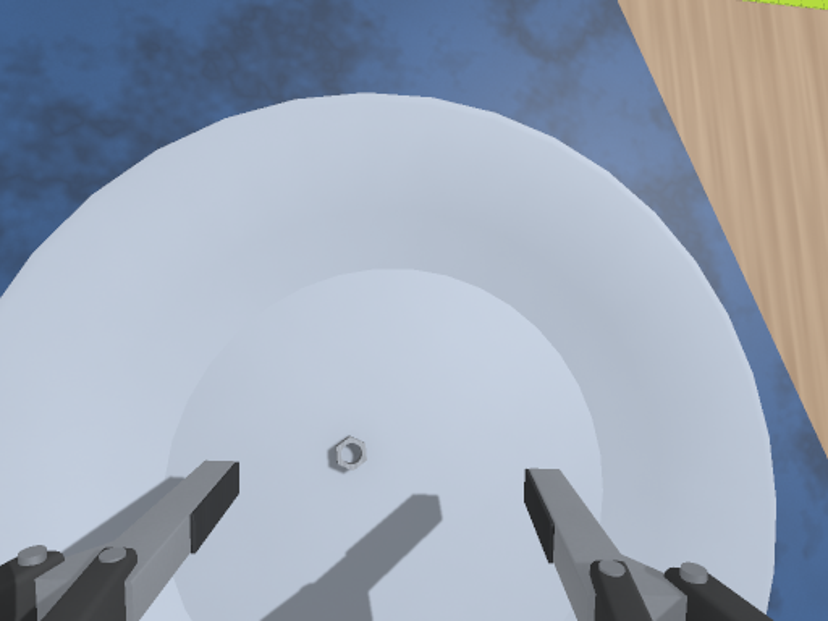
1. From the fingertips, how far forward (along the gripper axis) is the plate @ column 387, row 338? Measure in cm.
4.5 cm along the approach axis.
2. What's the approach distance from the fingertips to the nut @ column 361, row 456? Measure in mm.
The nut @ column 361, row 456: 28 mm.
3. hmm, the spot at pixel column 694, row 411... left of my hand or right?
Hmm, right.
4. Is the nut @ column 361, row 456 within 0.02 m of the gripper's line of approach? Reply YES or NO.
YES
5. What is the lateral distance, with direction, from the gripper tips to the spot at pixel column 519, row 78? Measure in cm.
Approximately 5.1 cm right.
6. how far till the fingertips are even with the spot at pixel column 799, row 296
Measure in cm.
Roughly 9.2 cm ahead of the tips.
